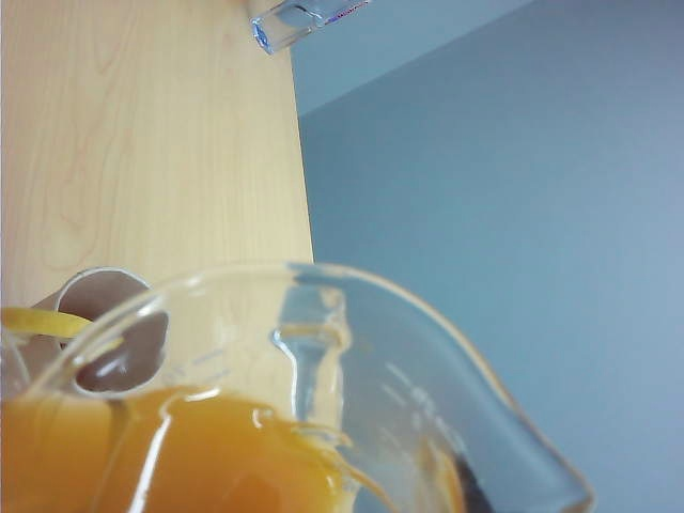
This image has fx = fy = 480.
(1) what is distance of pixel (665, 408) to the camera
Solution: 121.4 cm
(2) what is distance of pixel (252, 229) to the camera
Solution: 59.4 cm
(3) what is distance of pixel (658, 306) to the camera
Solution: 129.9 cm
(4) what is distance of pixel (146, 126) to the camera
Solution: 47.9 cm
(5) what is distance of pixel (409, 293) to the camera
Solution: 166.1 cm
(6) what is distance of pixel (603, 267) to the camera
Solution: 140.2 cm
